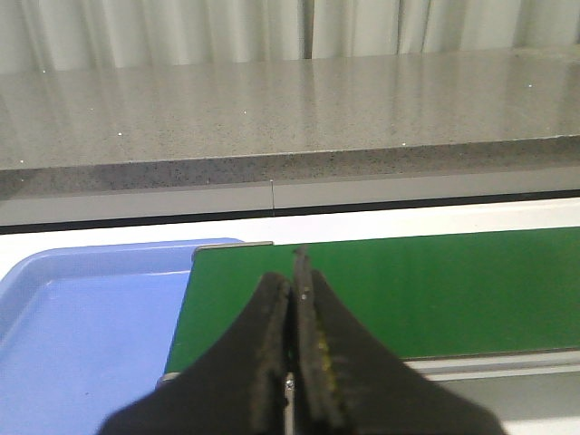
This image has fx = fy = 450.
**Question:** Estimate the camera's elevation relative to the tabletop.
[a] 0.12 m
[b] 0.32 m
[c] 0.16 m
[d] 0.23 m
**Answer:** b

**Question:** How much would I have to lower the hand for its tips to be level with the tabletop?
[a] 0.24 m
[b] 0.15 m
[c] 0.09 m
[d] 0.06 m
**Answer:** a

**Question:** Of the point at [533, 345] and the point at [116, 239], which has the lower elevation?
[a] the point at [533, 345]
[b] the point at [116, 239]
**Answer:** b

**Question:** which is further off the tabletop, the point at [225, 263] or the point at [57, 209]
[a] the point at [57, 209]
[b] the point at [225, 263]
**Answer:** b

